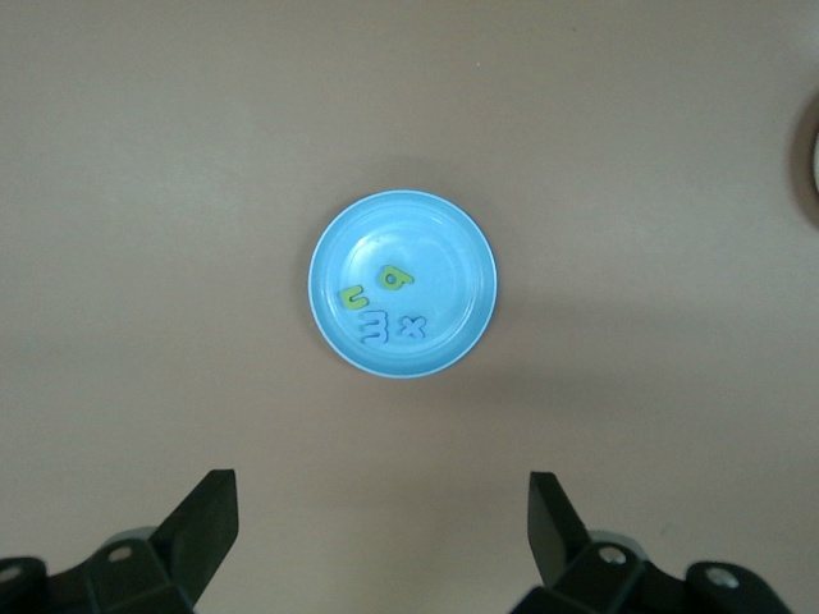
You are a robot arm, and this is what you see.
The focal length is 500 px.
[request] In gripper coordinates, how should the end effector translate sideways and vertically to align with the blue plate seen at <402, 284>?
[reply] left: 0.3 centimetres and up: 5.9 centimetres
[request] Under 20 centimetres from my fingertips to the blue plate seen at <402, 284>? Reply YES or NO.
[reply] NO
